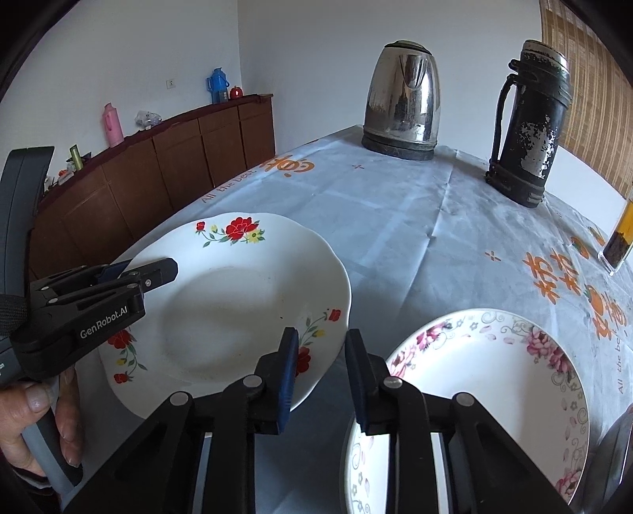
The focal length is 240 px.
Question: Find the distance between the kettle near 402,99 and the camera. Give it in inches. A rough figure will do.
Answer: About 14 inches

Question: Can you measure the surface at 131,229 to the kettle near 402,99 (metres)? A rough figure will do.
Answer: About 1.82 metres

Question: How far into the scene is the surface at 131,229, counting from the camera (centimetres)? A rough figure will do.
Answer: About 136 centimetres

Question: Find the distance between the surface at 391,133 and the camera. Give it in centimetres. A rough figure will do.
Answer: About 40 centimetres

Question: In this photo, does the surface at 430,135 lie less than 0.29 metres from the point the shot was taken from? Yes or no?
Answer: No

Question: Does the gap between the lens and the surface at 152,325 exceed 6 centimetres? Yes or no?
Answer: Yes

